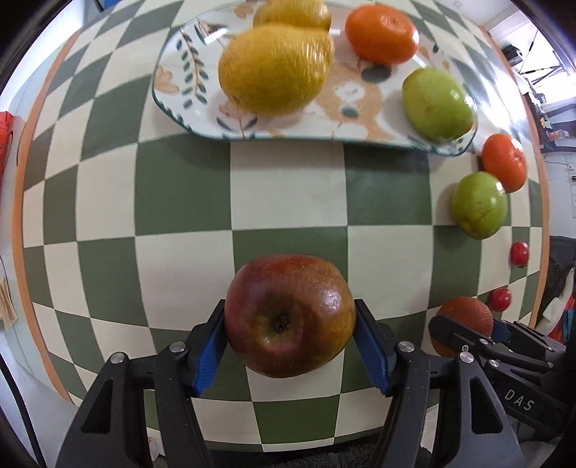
### I'd like to know which is nearer the camera: pixel 240,290 or pixel 277,233. Use a full sentence.
Between pixel 240,290 and pixel 277,233, the one that comes first in depth is pixel 240,290.

### I'd like to know which is nearer the camera: pixel 304,398 or pixel 461,367. Use a full sentence.
Between pixel 304,398 and pixel 461,367, the one that comes first in depth is pixel 461,367.

### Could you estimate how far pixel 408,155 is from the camera? (Unit: centimeters) Use a full sentence.
Relative to the camera, pixel 408,155 sits at a depth of 14.8 cm.

### More than 40 cm between the camera and pixel 233,414?
no

